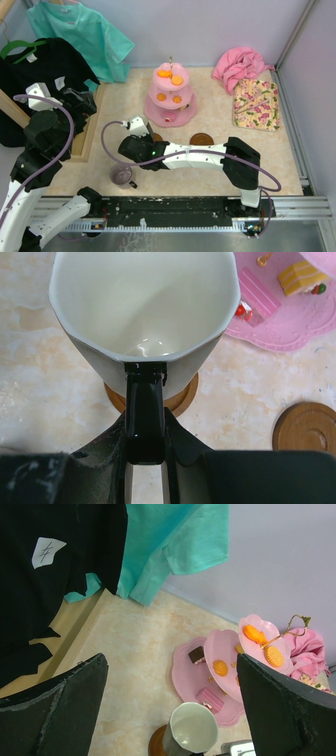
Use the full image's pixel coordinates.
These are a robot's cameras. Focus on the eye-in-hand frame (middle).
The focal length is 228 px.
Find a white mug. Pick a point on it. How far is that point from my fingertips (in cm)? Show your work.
Where the fingertips would meet: pixel (149, 410), depth ≈ 14.9 cm
White mug: pixel (142, 304), depth ≈ 15.4 cm
Ahead = object depth - fingertip depth = 15.4 - 14.9 = 0.5 cm
Right of the fingertips ≈ -0.5 cm
Down from the fingertips ≈ -7.1 cm
Total distance = √(ahead² + right² + down²) = √(0.5² + (-0.5)² + (-7.1)²) = 7.1 cm
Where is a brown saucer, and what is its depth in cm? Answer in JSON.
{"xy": [186, 399], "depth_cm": 26.7}
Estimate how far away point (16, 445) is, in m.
0.234
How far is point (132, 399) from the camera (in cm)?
10.0
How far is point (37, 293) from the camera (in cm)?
25.5
